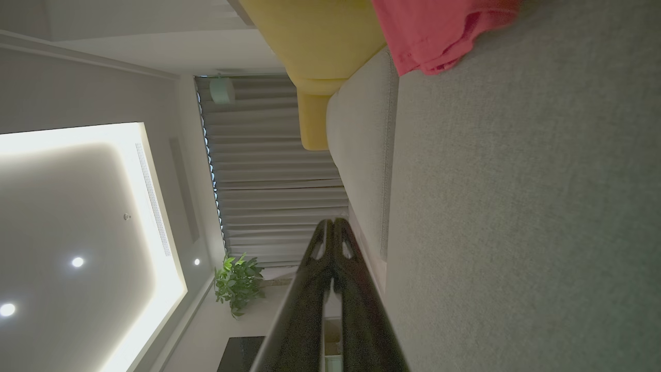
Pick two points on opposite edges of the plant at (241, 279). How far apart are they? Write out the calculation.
Physical size ≈ 69.8 cm
Edge pixels: (216, 300), (258, 266)
Apparent size = √((258 − 216)² + (300 − 266)²) = 54 px
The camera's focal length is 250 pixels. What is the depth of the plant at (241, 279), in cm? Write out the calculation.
Distance from the camera = focal length × physical size ÷ apparent size = 250 × 69.8 ÷ 54 = 323.1 cm
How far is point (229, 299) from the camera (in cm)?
340.6
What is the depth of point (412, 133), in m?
0.284
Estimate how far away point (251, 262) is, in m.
3.555
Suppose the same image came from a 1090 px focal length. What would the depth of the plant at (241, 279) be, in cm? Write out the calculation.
Distance from the camera = focal length × physical size ÷ apparent size = 1090 × 69.8 ÷ 54 = 1408.9 cm
